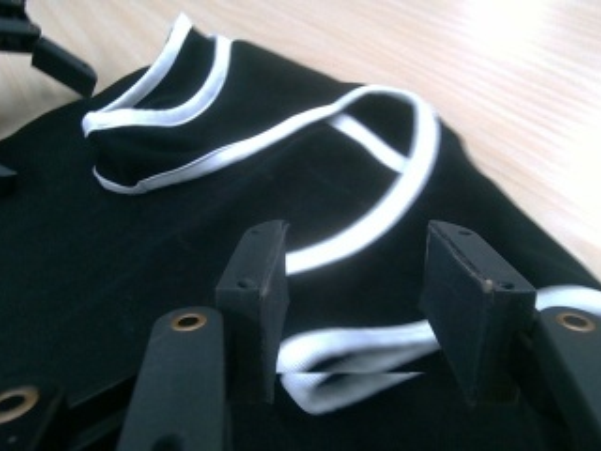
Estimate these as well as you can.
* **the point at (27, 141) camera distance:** 10.3 inches
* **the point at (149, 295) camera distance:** 7.1 inches
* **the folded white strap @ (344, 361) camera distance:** 5.9 inches
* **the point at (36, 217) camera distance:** 8.7 inches
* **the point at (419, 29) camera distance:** 11.2 inches
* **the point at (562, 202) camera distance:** 7.3 inches
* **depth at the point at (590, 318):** 2.6 inches
